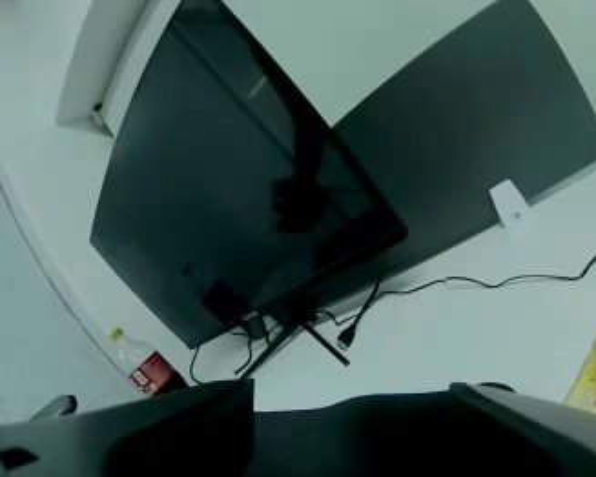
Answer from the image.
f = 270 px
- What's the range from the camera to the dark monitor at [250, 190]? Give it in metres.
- Depth: 0.340 metres.
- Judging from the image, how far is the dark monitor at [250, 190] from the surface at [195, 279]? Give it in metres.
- Close to 0.235 metres.
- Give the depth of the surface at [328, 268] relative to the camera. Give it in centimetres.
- About 34.8 centimetres.
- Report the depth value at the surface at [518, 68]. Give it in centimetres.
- Its depth is about 24.0 centimetres.
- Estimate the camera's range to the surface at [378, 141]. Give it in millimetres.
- It's 365 millimetres away.
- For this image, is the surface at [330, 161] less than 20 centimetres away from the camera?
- no
